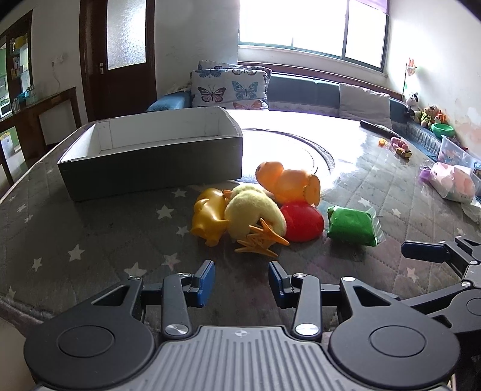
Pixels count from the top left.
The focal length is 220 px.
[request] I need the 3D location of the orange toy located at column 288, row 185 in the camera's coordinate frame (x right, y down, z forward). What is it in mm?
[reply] (56, -32, 268)
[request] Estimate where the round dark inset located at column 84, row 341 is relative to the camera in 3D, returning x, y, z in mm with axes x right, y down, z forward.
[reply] (-47, 38, 45)
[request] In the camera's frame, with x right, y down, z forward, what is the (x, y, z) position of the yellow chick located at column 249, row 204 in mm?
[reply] (7, -7, 209)
